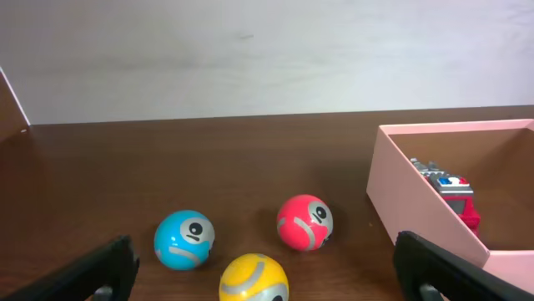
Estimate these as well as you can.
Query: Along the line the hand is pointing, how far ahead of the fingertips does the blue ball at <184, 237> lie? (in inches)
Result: 4.7 inches
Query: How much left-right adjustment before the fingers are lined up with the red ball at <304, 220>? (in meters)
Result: right by 0.037 meters
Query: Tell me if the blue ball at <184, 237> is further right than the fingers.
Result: no
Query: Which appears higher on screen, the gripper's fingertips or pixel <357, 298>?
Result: the gripper's fingertips
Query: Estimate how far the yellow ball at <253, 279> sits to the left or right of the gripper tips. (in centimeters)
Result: left by 1.1 centimeters
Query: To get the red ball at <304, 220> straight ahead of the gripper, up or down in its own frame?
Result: down
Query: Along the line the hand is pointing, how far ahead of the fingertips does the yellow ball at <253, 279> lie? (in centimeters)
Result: 7.3 centimeters
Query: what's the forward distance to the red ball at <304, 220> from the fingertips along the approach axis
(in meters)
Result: 0.140 meters
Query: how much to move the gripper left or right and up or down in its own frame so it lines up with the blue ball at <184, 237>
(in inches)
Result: left by 3.0 inches, down by 4.3 inches
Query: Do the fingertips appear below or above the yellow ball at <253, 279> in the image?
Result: above
